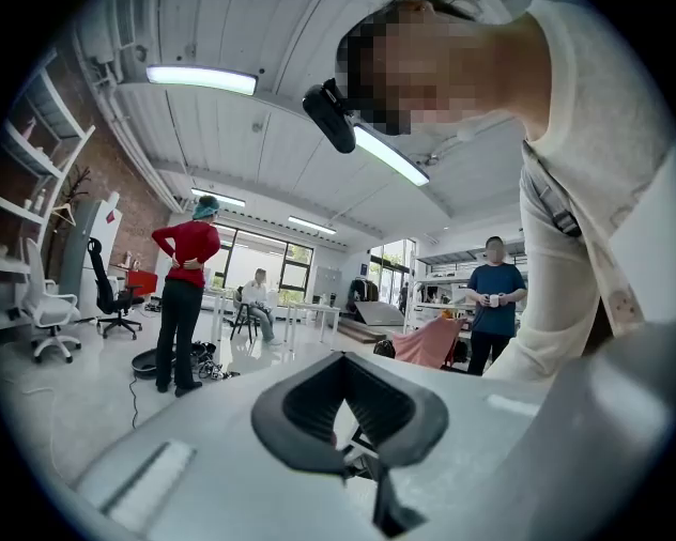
I need to know: is the surface at (277, 321) nearer the camera than the surface at (342, 216) is? Format: JSON
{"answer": false}
If you measured from the camera, would the surface at (390, 329) or the surface at (289, 229) be closer? Format: JSON
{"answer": "surface at (390, 329)"}
In the actual world, the surface at (289, 229) is how far from the surface at (310, 180) (metres)? Format: JSON
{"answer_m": 2.58}
Estimate how far from the lens the surface at (310, 180) is. Answer in metres. Format: JSON
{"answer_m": 2.63}
I'd like the distance from the camera to the surface at (260, 207). Answer in metres. Format: JSON
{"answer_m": 3.80}
Checking: how far is the surface at (350, 284) from my camera right now (metres)? Format: JSON
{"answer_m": 5.98}
Find the real distance, not the image one, between the surface at (350, 284) and the surface at (277, 321). Answer in metres. Format: JSON
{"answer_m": 2.86}
Estimate the real-world distance between the surface at (390, 329) and the surface at (342, 216). Answer in metres. Format: JSON
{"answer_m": 3.27}
